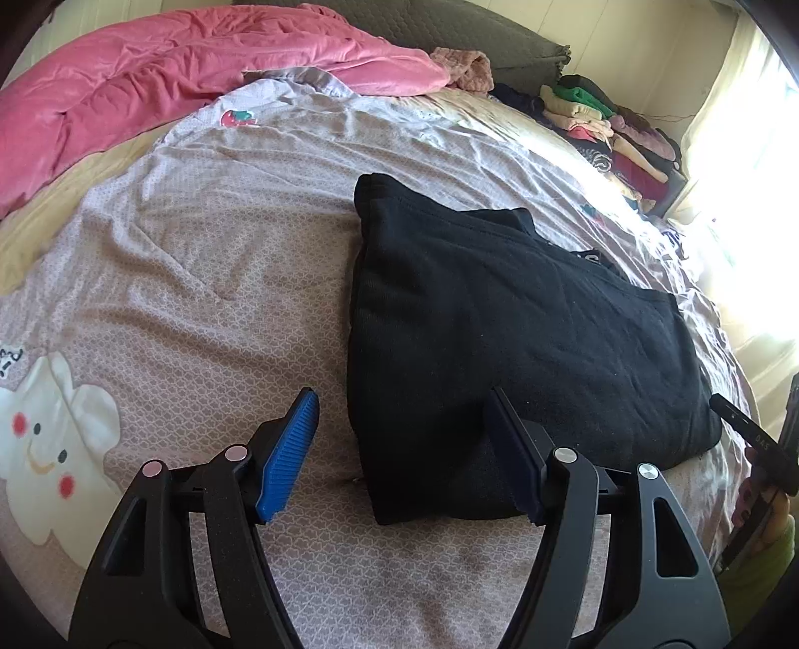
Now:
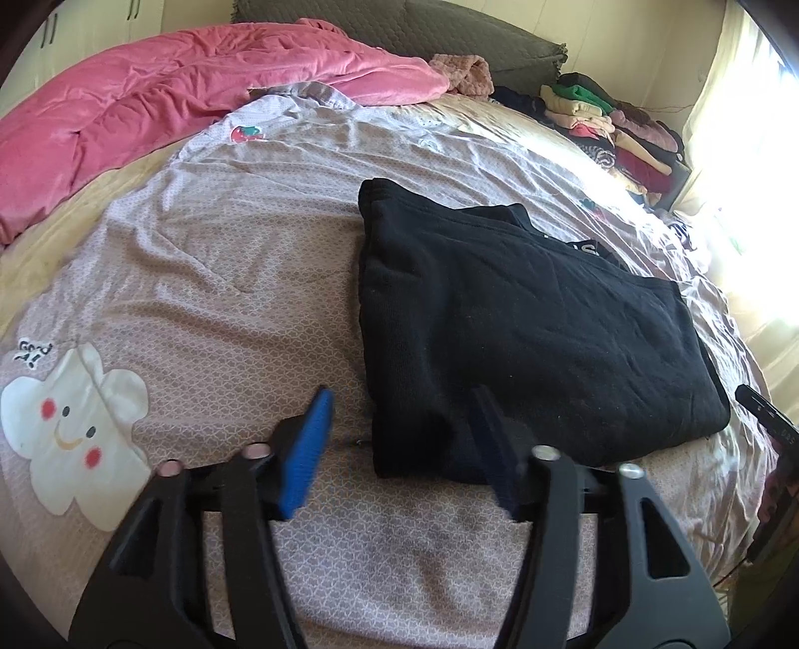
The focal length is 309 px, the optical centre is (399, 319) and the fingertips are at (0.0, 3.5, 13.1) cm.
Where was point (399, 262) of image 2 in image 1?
[399, 270]
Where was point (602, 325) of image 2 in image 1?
[608, 343]
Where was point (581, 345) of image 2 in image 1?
[590, 366]
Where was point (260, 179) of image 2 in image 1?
[248, 169]
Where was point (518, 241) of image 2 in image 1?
[524, 249]
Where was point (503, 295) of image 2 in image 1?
[512, 310]
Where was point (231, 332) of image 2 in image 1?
[209, 347]
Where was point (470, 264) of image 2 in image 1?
[476, 274]
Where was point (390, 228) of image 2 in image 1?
[389, 232]
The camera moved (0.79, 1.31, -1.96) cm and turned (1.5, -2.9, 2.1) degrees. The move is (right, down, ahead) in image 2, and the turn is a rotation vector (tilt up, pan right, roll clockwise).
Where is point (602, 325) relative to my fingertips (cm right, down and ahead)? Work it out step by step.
Same point in image 1: (608, 343)
Lens distortion: too large to triangulate
Depth ≈ 20.0 cm
Right of the camera ≈ 15.7 cm
Down from the camera ≈ 0.5 cm
From the fingertips = (right, down, depth) − fingertips = (15.7, 0.5, 20.0) − (0.0, 3.5, 13.1) = (15.7, -3.0, 6.9) cm
Between the fingers? no
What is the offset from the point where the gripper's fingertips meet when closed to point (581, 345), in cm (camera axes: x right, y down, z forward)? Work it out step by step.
Same point in image 1: (590, 366)
Lens distortion: too large to triangulate
Depth ≈ 17.2 cm
Right of the camera ≈ 11.6 cm
Down from the camera ≈ 1.7 cm
From the fingertips = (right, down, depth) − fingertips = (11.6, 1.7, 17.2) − (0.0, 3.5, 13.1) = (11.6, -1.8, 4.1) cm
Between the fingers? no
